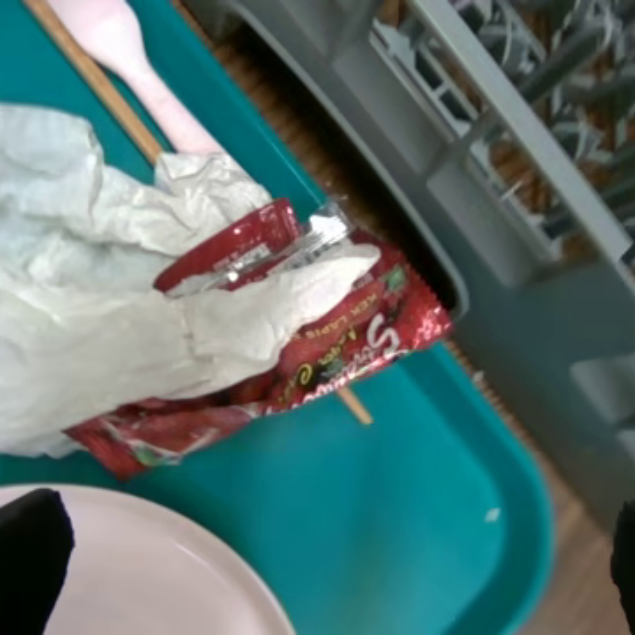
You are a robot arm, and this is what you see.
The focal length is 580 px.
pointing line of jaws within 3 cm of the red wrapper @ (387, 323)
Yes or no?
Yes.
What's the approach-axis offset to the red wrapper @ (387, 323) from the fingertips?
9.2 cm more.
